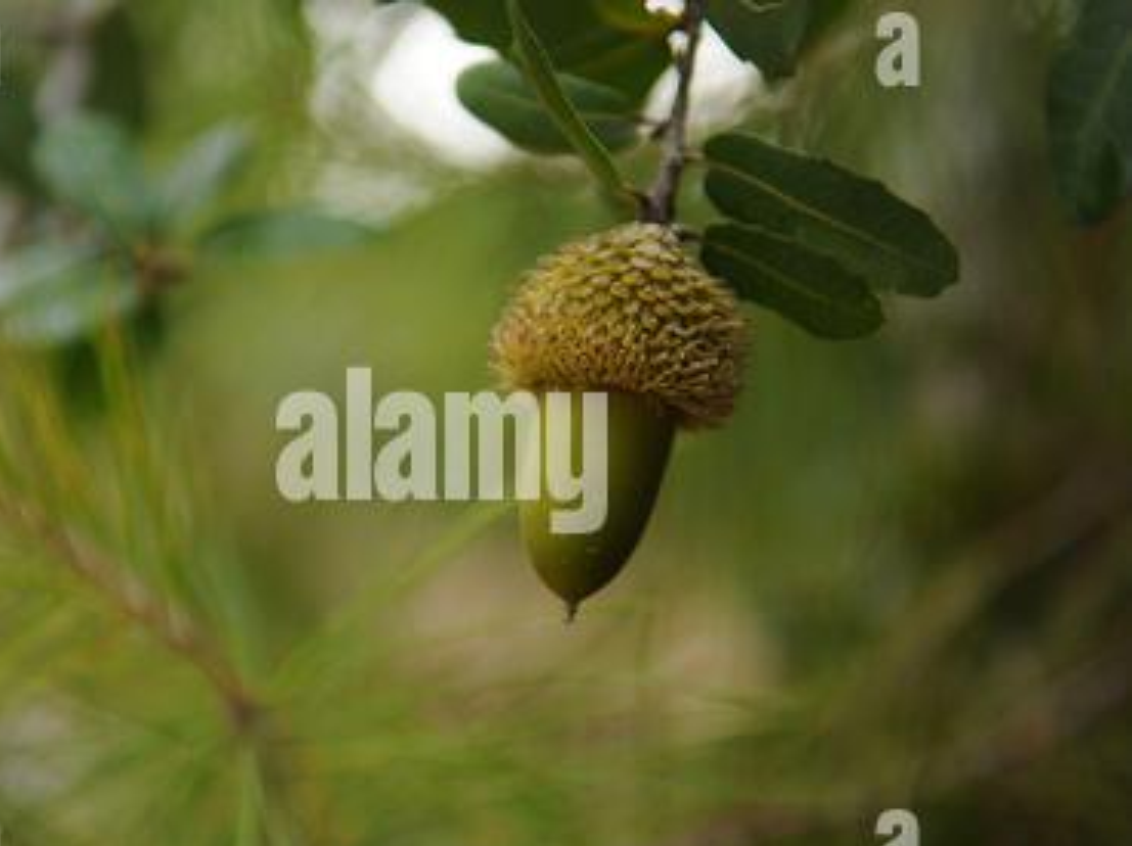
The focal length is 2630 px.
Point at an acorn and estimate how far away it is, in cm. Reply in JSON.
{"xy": [630, 360], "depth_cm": 23.4}
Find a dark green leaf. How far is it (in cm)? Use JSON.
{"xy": [829, 213], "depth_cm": 23.9}
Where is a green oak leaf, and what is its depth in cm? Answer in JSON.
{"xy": [793, 280], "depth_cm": 23.9}
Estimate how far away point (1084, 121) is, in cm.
25.5
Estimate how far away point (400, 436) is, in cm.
30.4
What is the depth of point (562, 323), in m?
0.235
